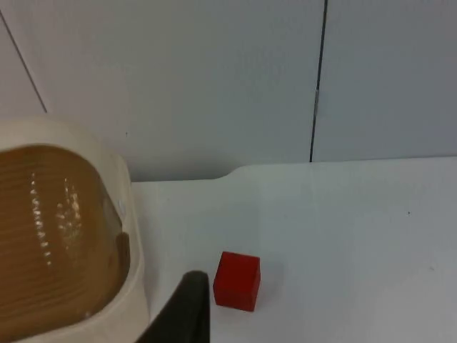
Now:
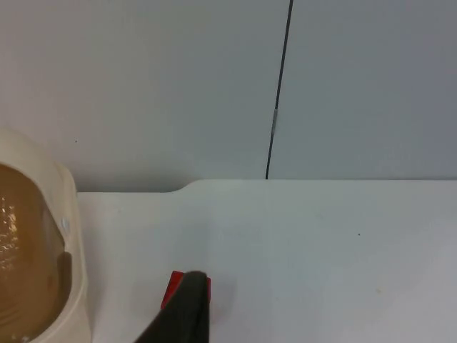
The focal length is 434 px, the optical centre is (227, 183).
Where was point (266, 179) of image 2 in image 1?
[311, 162]
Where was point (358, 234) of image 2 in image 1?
[408, 213]
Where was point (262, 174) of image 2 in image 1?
[306, 157]
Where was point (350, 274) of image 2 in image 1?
[401, 251]
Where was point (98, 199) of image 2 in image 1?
[149, 188]
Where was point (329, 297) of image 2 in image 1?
[380, 275]
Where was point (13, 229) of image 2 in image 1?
[76, 208]
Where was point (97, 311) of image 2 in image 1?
[153, 290]
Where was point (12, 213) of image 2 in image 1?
[74, 192]
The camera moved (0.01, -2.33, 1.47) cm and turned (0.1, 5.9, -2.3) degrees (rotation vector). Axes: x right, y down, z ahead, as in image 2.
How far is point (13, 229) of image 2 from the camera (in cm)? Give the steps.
In image 1: (76, 208)
Lens distortion: small
Corrected for the turn = (76, 208) rotated by (-0.1, -5.9, 2.3) degrees = (23, 203)
Disparity in y = 203 - 229 = -26 px
Pixels from centre = 203 - 183 = 20 px
Depth = (focal length · move down - pixels from centre · move ahead) / disparity = (434 · (-2.33) - 20 · 1.47) / (-26) = (-1011.22 - 29.4) / (-26) = -1040.62 / (-26) = 40.0 cm
